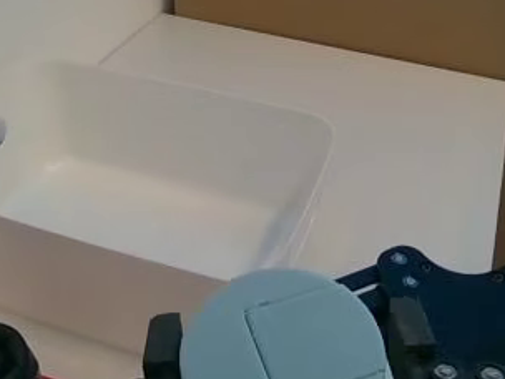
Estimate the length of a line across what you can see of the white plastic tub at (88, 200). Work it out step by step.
Physical span ≈ 22.0 cm
Edge pixels: (68, 330), (127, 77)
Span in the image = √((127 − 68)² + (330 − 77)²) = 260 px
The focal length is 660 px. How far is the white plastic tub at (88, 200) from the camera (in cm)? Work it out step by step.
Distance = focal length × physical span / span in the image = 660 × 22.0 / 260 = 55.8 cm
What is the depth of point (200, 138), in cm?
58.8
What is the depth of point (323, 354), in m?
0.16
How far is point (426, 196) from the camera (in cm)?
62.9
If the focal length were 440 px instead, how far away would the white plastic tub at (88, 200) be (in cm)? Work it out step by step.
Distance = focal length × physical span / span in the image = 440 × 22.0 / 260 = 37.2 cm
